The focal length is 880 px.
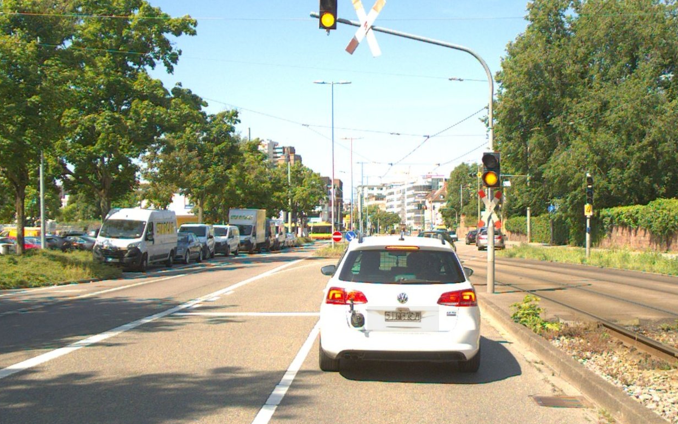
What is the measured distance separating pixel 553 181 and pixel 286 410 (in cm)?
5288

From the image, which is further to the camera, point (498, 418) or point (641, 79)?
point (641, 79)

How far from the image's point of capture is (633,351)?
11384 mm

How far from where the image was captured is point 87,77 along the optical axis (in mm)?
33165

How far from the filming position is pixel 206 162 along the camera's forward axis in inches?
2416

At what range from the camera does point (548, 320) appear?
45.9 feet

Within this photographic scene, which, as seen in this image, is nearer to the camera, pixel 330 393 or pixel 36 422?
pixel 36 422

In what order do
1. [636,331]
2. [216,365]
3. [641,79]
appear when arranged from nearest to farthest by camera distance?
[216,365], [636,331], [641,79]

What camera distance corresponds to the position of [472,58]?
65.4 ft

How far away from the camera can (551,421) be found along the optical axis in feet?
23.6

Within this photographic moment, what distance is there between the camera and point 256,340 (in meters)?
12.4

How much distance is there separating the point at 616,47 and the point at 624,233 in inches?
551

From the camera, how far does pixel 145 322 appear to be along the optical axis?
14810 millimetres

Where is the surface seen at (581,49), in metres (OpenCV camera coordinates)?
(17.05, -10.91, 61.65)

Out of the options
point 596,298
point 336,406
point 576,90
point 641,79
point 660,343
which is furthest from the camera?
point 576,90

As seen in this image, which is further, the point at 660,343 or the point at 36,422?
the point at 660,343

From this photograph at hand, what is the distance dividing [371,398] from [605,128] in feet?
176

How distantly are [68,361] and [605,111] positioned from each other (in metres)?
57.6

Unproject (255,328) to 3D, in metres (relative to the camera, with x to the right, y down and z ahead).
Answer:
(-1.31, 1.76, 14.04)

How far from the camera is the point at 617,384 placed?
338 inches

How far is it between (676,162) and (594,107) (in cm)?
744

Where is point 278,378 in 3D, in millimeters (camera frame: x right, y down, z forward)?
(-629, 1651, 9247)

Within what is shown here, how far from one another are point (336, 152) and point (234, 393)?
4742cm
